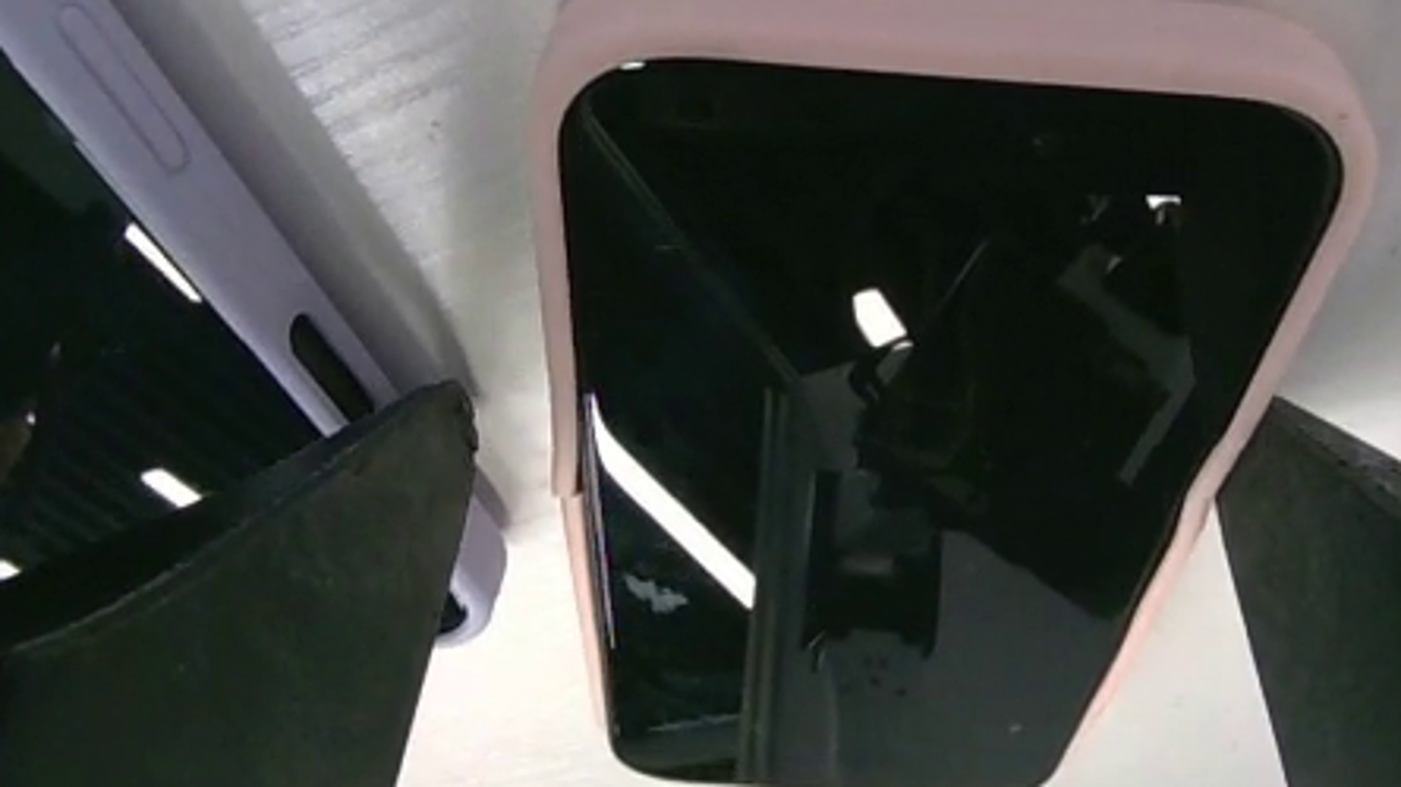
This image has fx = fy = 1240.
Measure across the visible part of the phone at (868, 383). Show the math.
Actual size: about 7.3 cm
Opposite edges: (548, 358), (1260, 414)
Apparent size = sqrt((1260 - 548)^2 + (414 - 358)^2) = 714 px
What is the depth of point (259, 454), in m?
0.137
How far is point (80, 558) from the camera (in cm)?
9.2
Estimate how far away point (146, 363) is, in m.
0.127
